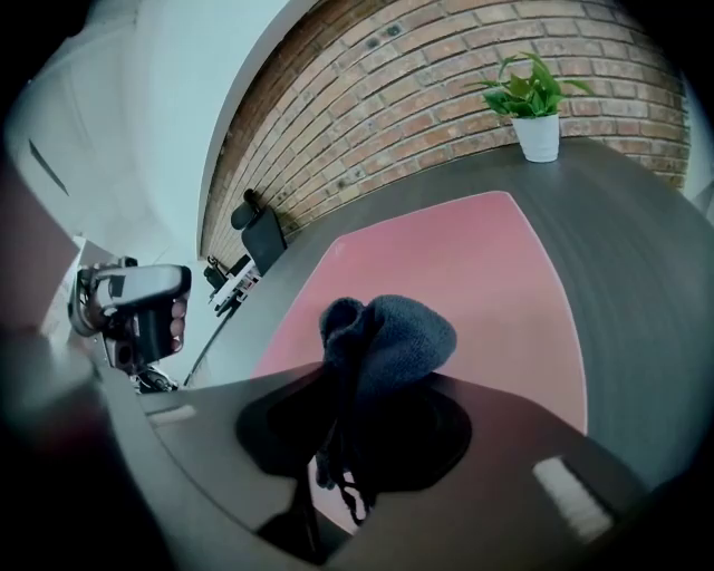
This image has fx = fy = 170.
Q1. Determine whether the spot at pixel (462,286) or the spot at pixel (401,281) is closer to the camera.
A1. spot at pixel (462,286)

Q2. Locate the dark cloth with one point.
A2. (388,334)

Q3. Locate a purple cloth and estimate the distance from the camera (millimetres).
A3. Not found

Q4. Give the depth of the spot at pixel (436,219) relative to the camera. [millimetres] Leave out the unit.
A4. 269

